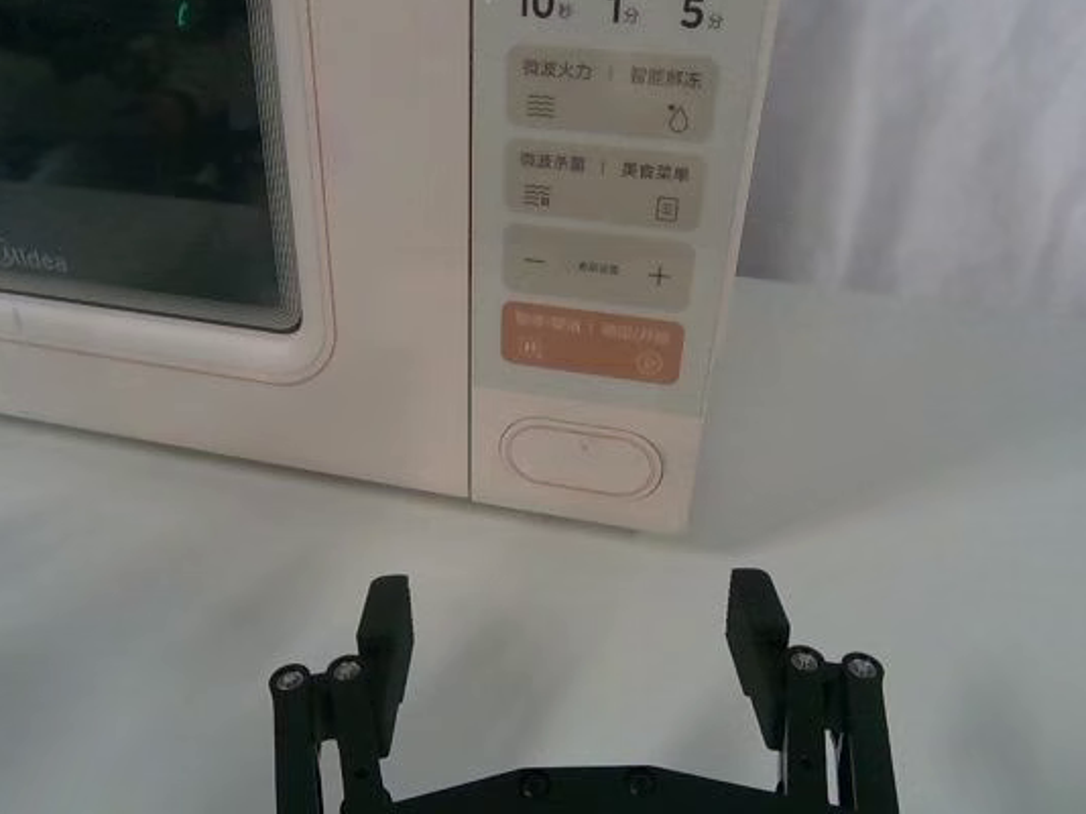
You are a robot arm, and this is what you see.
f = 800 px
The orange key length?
Approximately 5.8 centimetres
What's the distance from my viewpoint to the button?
Approximately 28.0 centimetres
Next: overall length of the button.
Approximately 5.8 centimetres
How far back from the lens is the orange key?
Approximately 25.8 centimetres
